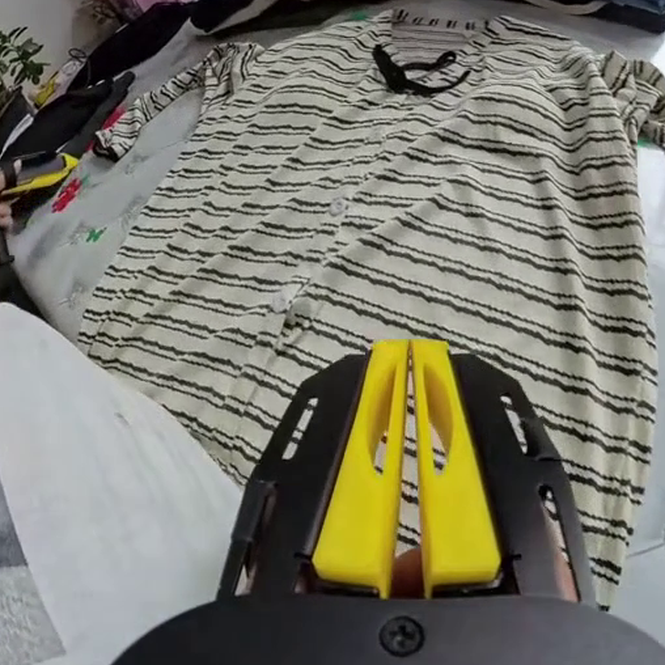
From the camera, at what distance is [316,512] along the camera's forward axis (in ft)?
0.22

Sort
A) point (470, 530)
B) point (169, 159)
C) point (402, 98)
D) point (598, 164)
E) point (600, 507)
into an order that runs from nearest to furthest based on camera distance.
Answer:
point (470, 530) → point (600, 507) → point (598, 164) → point (402, 98) → point (169, 159)

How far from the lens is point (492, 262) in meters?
0.25

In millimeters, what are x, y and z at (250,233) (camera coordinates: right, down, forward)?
(-77, -91, 333)

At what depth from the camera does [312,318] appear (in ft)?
0.93

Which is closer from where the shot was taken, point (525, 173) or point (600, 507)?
point (600, 507)

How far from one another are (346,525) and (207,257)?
0.32 m

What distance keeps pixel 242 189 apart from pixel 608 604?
0.47m

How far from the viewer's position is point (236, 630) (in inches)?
1.74

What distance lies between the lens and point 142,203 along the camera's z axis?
430 millimetres

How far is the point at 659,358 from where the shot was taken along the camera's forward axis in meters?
0.19

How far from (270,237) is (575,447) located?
294 mm

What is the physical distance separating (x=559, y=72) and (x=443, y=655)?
0.48m

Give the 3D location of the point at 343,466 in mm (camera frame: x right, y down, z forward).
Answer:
(2, 29, 77)

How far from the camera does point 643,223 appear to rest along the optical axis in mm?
208

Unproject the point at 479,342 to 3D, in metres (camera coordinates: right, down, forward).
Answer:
(0.100, 0.006, 0.236)

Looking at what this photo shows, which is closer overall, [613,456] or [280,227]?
[613,456]

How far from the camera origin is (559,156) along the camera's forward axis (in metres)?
0.27

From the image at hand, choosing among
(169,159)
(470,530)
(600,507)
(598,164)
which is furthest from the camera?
(169,159)

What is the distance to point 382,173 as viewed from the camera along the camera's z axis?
1.010ft

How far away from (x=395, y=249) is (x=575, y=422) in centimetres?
18.2

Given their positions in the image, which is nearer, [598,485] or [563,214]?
[598,485]

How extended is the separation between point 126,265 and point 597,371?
1.512ft
